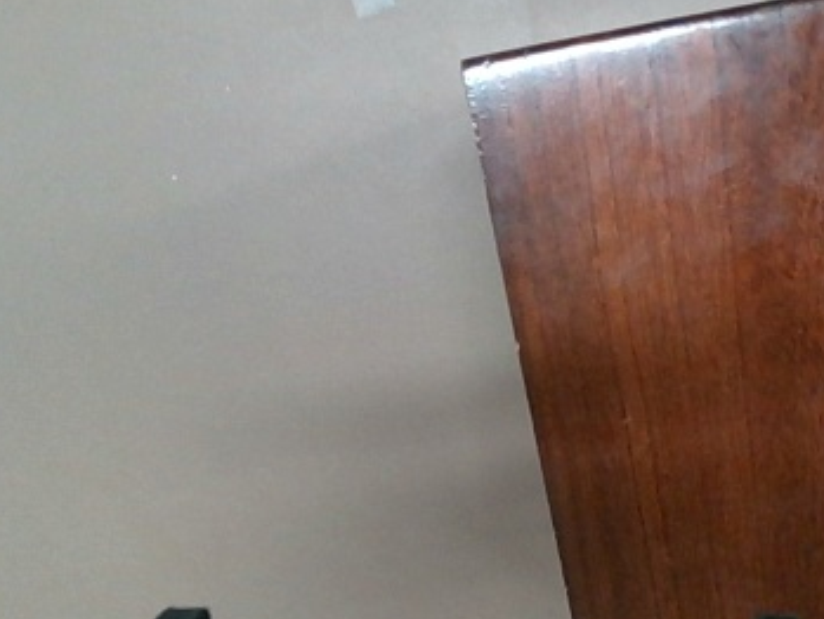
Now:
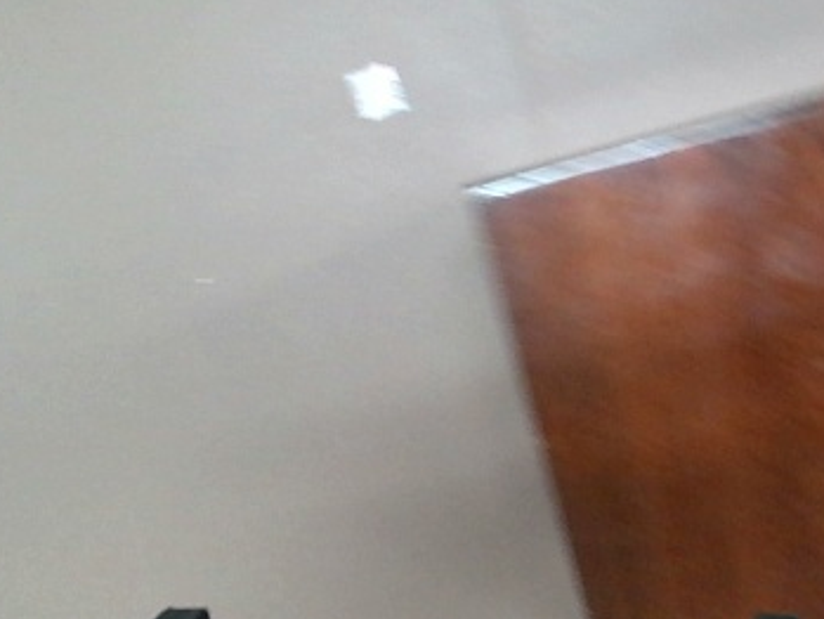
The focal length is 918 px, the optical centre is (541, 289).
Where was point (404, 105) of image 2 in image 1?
[400, 1]
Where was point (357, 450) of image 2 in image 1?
[327, 370]
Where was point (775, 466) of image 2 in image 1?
[769, 389]
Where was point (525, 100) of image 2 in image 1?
[527, 9]
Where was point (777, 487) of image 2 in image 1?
[770, 412]
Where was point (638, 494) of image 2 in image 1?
[619, 410]
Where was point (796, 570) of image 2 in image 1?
[784, 503]
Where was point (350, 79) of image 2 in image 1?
out of view
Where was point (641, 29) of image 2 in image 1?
out of view
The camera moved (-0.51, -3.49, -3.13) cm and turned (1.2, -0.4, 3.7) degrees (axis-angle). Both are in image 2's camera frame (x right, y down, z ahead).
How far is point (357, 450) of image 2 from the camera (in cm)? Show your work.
Match in image 1: (327, 370)
Lens distortion: small
With the camera's turn undone = (327, 370) rotated by (-1.2, 0.4, -3.7) degrees = (340, 403)
Shift in y = 403 − 450 = -47 px
Pixels from centre = 403 − 289 = 114 px
Depth = (focal length × move down − pixels from centre × move ahead) ÷ shift = (918 × (-3.49) − 114 × (-3.13)) ÷ (-47) = (-3203.82 − (-356.82)) ÷ (-47) = -2847 ÷ (-47) = 60.6 cm
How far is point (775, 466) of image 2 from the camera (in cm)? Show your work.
Match in image 1: (769, 389)
Lens distortion: small
With the camera's turn undone = (769, 389) rotated by (-1.2, 0.4, -3.7) degrees = (783, 393)
Shift in y = 393 − 466 = -73 px
Pixels from centre = 393 − 289 = 104 px
Depth = (focal length × move down − pixels from centre × move ahead) ÷ shift = (918 × (-3.49) − 104 × (-3.13)) ÷ (-73) = (-3203.82 − (-325.52)) ÷ (-73) = -2878.3 ÷ (-73) = 39.4 cm
